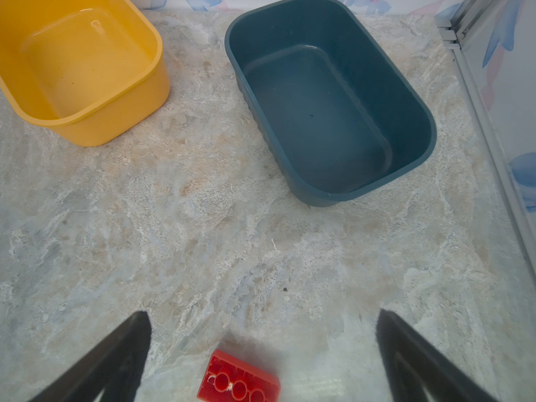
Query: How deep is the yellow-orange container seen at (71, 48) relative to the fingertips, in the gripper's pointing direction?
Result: Approx. 33.8 cm
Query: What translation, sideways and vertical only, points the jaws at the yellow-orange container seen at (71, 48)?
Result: Left: 27.7 cm, up: 9.9 cm
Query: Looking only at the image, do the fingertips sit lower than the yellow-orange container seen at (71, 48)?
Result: Yes
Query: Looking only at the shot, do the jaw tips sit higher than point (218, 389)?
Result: Yes
